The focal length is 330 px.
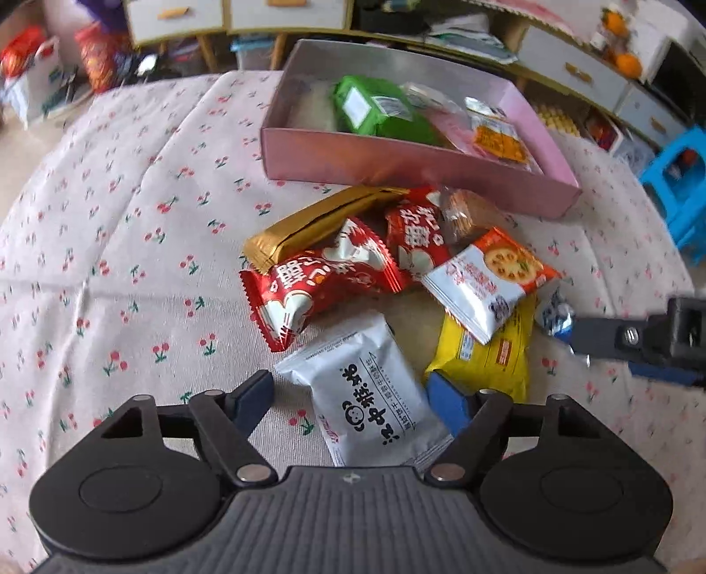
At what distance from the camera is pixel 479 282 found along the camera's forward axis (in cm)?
16.8

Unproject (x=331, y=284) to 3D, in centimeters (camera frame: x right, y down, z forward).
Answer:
(-0.9, -0.8, 15.9)

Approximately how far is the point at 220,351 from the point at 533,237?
24.1 cm

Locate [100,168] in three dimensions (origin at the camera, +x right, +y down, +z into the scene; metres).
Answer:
(-0.234, -0.124, 0.224)

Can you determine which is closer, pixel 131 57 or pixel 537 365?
pixel 537 365

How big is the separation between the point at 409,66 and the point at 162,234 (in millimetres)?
306

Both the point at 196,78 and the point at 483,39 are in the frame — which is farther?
the point at 483,39

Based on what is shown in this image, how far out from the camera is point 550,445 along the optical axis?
0.06m

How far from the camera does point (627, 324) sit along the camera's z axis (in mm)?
98

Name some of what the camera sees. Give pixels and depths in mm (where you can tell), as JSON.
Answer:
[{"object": "blue stool", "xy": [680, 186]}, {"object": "orange-white packet", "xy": [490, 278], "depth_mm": 169}, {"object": "gold bar", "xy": [318, 225], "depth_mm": 179}, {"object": "yellow packet", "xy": [490, 353], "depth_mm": 159}, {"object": "white packet", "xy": [375, 398], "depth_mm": 143}, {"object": "pink box", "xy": [397, 164], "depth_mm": 206}]

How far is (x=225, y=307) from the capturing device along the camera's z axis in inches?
6.87

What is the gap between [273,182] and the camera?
22.2 cm

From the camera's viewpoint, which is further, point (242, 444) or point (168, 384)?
point (168, 384)

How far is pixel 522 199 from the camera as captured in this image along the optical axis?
0.23 metres

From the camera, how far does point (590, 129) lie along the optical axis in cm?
102.0

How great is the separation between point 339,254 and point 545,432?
134 mm

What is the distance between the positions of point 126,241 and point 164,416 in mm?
167

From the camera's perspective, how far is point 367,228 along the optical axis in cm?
17.5
